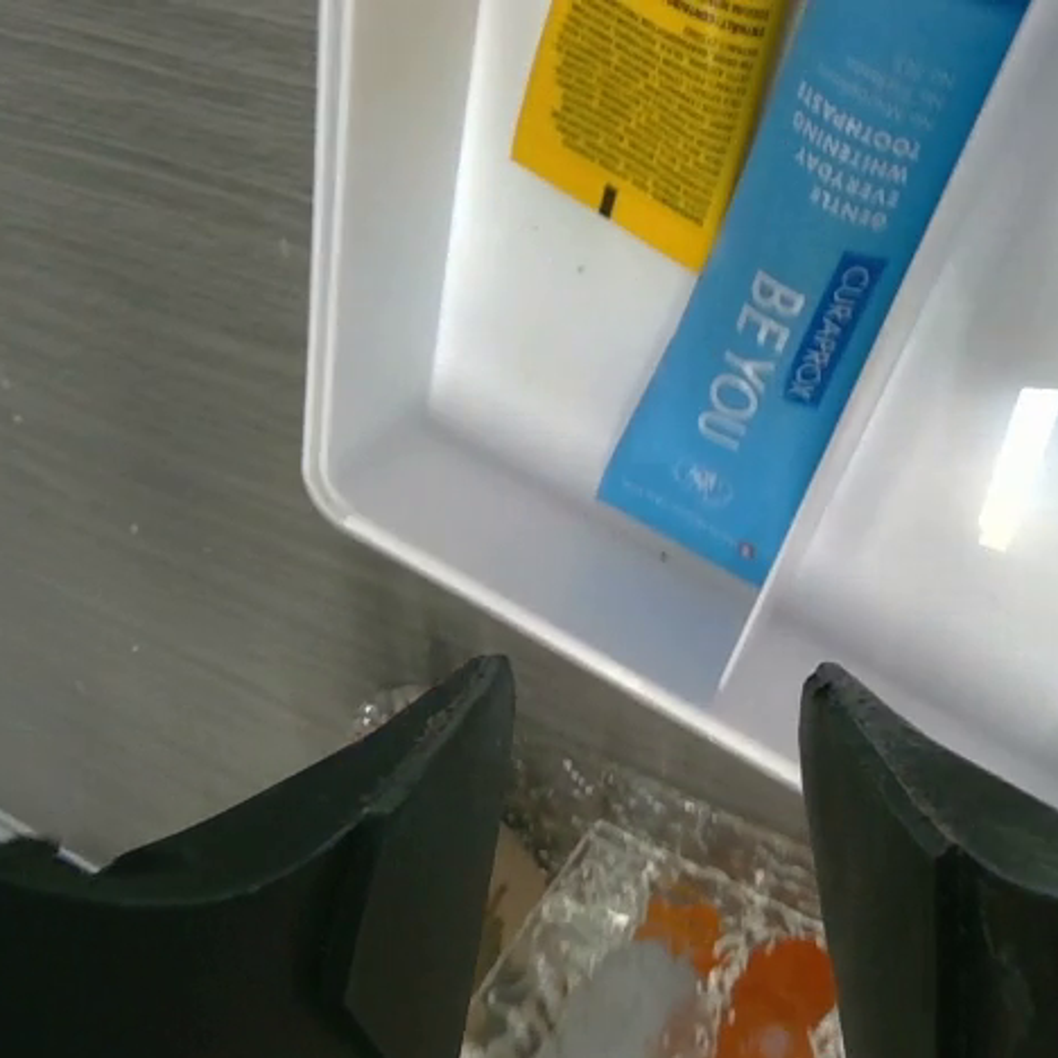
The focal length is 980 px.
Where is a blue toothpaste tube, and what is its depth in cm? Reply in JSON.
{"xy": [889, 66], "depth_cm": 14.2}
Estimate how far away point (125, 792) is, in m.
0.488
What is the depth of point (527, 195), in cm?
20.5
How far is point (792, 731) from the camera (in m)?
0.217
